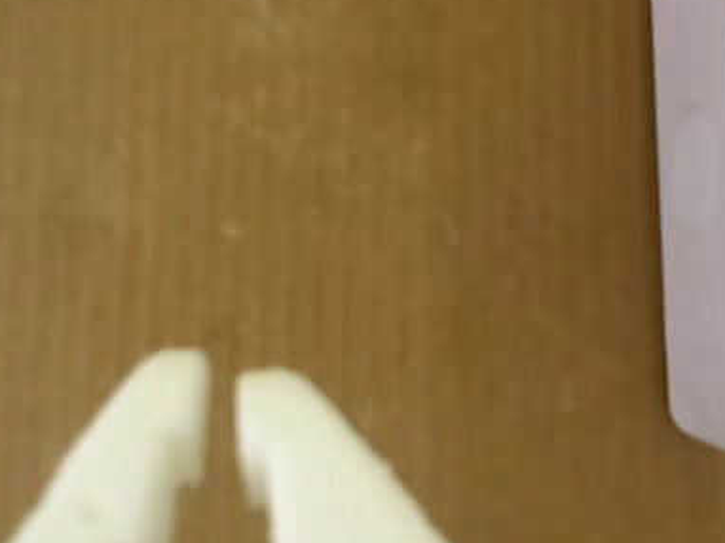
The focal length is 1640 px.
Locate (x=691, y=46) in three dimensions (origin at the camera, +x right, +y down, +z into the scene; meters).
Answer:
(0.047, -0.032, 0.227)

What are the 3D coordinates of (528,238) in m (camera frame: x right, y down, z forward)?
(0.026, -0.005, 0.250)

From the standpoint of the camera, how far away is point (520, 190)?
0.826 ft

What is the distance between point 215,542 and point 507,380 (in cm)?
5.0

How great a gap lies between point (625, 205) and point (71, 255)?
86 mm

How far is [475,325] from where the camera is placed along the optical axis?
0.248 metres

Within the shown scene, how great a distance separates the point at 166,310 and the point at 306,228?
2.5 centimetres

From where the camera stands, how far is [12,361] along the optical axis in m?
0.248

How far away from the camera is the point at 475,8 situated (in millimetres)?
258

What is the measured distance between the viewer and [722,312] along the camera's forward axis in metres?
0.204

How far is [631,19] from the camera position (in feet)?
0.842

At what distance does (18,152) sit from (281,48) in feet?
0.145

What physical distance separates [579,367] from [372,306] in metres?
0.033

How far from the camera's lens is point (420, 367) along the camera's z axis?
0.247 meters

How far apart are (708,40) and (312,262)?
7.1 cm

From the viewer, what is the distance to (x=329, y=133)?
0.832 feet

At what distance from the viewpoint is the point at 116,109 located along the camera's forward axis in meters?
0.255

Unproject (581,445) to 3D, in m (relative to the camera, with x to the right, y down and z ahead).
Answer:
(0.033, 0.026, 0.246)
